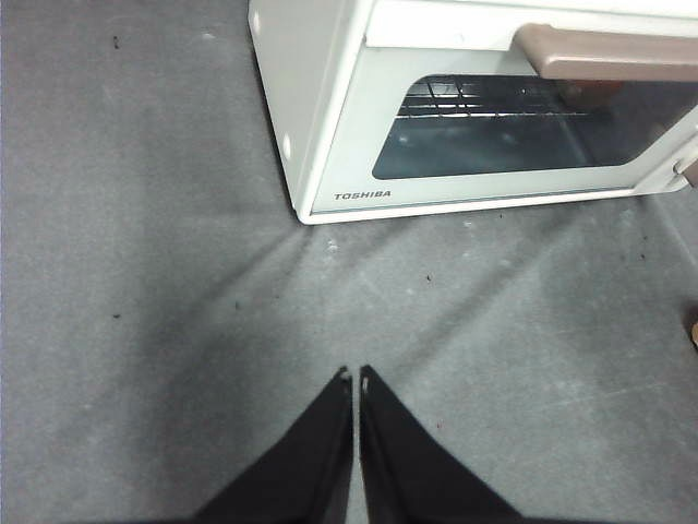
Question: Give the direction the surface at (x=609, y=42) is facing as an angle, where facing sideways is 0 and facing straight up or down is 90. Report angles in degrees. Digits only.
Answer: 86

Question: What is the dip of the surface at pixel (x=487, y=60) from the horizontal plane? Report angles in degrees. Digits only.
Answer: 89

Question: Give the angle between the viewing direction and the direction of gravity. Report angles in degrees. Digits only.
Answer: 32

